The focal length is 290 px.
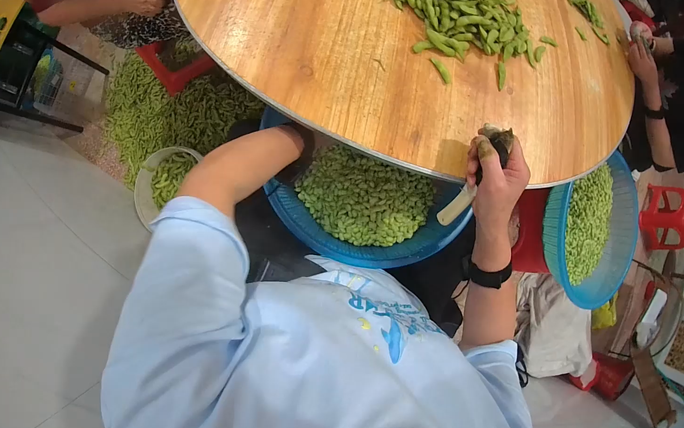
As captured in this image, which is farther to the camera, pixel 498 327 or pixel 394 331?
pixel 498 327

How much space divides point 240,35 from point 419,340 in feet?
1.43

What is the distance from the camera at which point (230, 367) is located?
15.1 centimetres

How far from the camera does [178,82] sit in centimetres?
94.8

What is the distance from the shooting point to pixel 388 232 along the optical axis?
0.54m

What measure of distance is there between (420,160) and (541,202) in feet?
1.82

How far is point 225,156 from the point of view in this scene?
29.8 centimetres

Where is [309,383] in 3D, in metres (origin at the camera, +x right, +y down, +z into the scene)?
(-0.019, 0.112, 0.165)

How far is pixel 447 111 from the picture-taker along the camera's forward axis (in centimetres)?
34.5

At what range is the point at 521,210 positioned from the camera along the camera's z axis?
0.73 m

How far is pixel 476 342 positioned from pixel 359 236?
0.28m

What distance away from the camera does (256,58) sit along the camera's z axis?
33.4cm

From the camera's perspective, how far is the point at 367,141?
1.134ft

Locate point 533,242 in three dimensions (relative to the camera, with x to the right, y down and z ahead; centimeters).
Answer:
(56.1, 9.2, 70.4)

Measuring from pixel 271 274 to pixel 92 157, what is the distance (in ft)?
4.58

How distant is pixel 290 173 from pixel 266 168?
9.6 cm

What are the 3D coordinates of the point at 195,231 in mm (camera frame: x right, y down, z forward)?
(-120, 16, 214)

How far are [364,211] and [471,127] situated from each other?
0.25 metres

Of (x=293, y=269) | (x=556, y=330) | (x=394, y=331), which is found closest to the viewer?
(x=394, y=331)

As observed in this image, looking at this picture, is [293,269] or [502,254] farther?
[293,269]

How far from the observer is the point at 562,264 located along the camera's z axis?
0.50 m

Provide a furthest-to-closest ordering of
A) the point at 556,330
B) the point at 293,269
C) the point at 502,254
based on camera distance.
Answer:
the point at 556,330, the point at 293,269, the point at 502,254
